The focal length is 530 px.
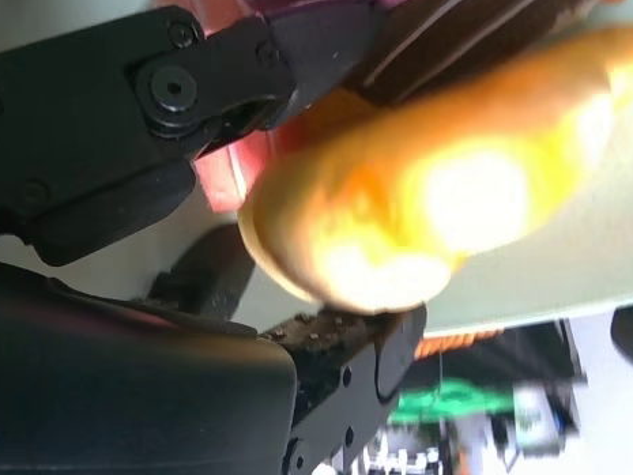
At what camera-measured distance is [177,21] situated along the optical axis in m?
0.077

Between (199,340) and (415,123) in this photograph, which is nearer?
(199,340)

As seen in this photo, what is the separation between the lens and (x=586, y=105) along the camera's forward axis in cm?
11.1

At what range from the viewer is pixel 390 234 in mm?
102

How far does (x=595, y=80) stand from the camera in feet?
0.372

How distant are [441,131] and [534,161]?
0.061 ft

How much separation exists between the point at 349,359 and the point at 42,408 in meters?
0.058

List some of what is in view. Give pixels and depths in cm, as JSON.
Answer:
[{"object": "bread", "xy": [464, 199], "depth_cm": 10.0}]

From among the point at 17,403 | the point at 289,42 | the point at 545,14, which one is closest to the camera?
the point at 17,403

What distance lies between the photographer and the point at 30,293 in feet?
0.174

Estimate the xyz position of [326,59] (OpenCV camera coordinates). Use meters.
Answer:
(0.002, -0.032, 0.094)

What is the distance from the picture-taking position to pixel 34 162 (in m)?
0.064

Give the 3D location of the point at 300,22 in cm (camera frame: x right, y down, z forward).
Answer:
(-0.3, -3.7, 8.9)

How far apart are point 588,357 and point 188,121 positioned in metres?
2.645

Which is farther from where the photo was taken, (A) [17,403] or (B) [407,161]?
(B) [407,161]

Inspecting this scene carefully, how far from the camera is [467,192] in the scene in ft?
0.327

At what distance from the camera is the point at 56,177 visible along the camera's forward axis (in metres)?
0.065

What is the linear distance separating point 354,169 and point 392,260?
0.75 inches
